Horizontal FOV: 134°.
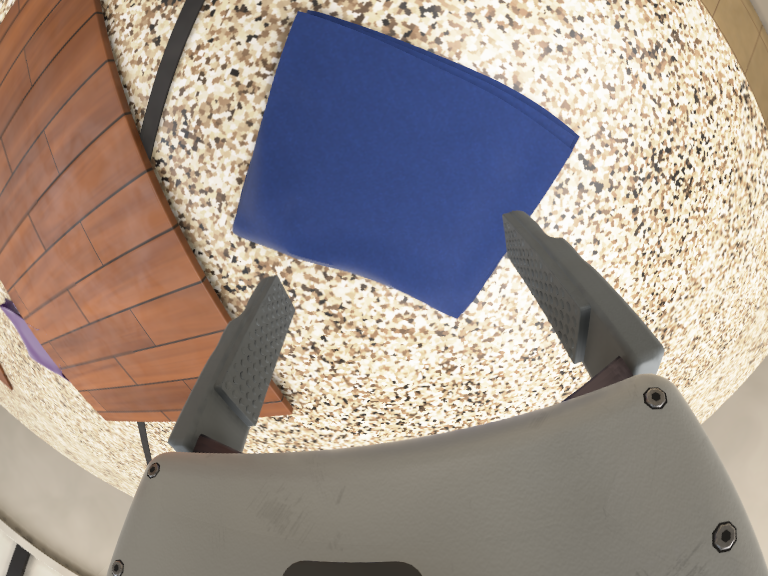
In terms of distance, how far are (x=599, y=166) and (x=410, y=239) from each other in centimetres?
15.8

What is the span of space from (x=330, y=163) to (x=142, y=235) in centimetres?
16.8

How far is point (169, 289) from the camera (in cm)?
24.2

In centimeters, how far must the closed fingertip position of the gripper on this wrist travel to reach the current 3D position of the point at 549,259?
7.1

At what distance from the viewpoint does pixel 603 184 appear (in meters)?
0.205

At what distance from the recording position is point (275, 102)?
0.177 metres

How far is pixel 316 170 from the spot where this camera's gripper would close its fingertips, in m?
0.101

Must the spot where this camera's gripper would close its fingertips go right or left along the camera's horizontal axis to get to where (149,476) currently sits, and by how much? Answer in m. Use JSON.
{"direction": "left", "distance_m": 0.053}

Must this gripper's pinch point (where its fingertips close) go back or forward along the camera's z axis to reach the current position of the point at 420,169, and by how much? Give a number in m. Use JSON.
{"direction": "forward", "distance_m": 0.057}

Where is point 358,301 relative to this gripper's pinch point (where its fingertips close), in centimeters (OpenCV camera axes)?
(-2.4, 2.1, 11.9)

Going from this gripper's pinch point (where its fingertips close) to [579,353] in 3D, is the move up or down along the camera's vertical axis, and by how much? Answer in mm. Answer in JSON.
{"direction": "down", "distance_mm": 29}

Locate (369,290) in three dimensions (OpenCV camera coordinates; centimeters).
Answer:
(-1.1, 0.2, 25.9)

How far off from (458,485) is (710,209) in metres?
0.375

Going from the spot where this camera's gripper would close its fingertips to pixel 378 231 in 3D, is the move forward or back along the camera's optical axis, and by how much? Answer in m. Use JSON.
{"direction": "forward", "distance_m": 0.082}

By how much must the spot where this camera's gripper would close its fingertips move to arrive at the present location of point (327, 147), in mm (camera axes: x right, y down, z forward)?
(-40, -80, 49)

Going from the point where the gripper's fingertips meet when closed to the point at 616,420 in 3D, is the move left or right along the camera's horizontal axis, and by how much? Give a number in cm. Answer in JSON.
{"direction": "right", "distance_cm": 3.0}

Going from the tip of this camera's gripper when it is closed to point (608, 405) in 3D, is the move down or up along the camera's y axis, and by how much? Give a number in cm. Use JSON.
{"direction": "down", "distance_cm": 2.8}

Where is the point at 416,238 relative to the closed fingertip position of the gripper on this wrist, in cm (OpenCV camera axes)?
(2.0, -2.5, 8.5)

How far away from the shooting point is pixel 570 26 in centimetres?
14.4

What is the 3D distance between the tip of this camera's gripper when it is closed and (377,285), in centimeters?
11.1
